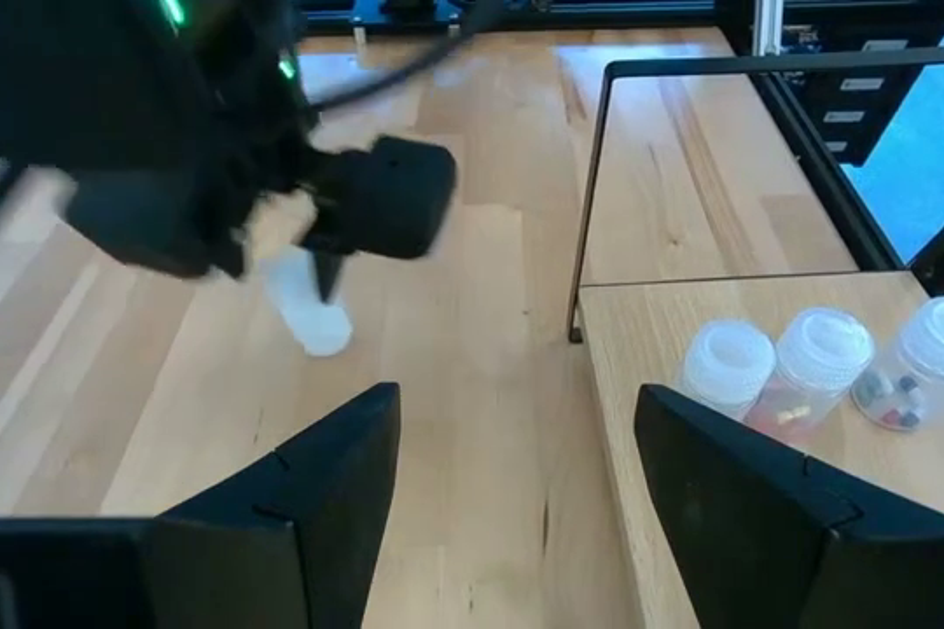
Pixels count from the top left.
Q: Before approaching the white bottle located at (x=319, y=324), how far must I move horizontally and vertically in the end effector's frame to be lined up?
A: Move the gripper 10.1 cm to the left and 6.4 cm down.
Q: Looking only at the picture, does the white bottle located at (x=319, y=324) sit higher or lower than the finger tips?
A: The white bottle located at (x=319, y=324) is higher in the picture.
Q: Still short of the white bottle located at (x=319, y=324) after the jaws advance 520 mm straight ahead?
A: No
